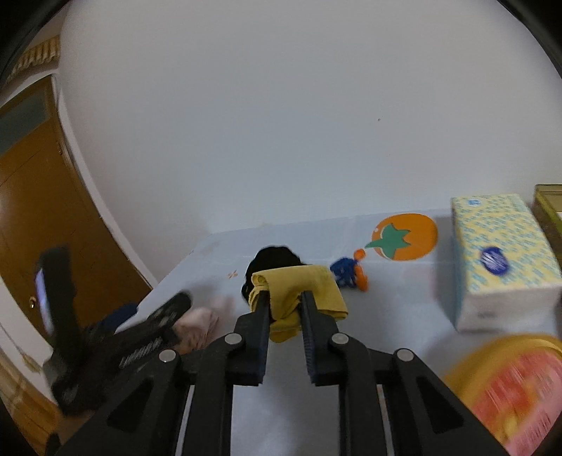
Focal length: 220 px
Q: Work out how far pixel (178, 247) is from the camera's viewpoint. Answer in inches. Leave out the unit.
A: 24.4
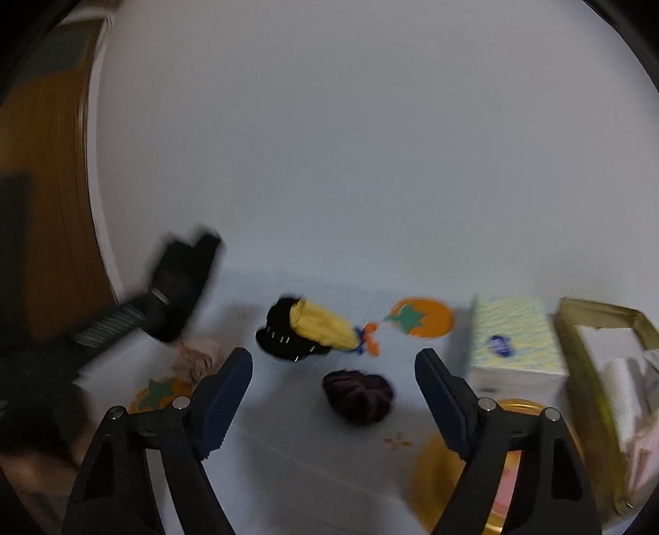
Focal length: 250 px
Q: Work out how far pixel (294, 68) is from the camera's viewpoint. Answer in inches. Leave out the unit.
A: 10.0
